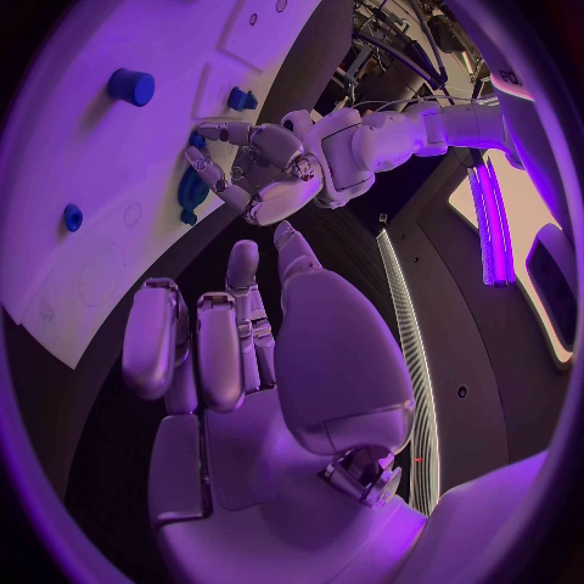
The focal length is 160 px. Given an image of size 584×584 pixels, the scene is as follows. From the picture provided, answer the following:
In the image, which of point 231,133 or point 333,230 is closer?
point 231,133

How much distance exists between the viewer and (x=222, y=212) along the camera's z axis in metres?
0.369

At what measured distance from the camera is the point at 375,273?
6.075 feet

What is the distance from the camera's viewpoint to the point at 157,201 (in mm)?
148

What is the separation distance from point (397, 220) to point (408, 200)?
409 mm

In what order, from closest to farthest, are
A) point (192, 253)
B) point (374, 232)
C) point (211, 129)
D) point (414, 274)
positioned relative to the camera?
point (211, 129), point (192, 253), point (414, 274), point (374, 232)

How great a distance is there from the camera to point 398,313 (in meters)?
1.618

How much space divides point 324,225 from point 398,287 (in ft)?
3.783

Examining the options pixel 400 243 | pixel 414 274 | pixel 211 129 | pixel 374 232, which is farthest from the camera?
pixel 374 232

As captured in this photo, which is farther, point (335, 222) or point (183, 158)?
point (335, 222)

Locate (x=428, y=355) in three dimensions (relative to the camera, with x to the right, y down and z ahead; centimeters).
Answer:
(126.2, 45.7, 109.7)

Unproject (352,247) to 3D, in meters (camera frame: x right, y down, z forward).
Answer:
(0.742, -0.408, 1.768)

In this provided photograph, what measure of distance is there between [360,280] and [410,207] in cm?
183.1

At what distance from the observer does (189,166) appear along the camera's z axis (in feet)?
0.547

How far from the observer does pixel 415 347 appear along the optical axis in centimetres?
125.5

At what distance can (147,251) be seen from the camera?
0.564 ft

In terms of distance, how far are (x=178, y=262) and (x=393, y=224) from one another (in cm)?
308.5

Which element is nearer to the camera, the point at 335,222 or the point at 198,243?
the point at 198,243

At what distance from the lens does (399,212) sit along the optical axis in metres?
2.375

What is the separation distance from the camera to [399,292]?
1.735m

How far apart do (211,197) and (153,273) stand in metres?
0.150

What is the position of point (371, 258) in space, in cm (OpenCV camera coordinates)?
(112.6, -35.8, 200.7)

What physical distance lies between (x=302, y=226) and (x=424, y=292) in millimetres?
1429
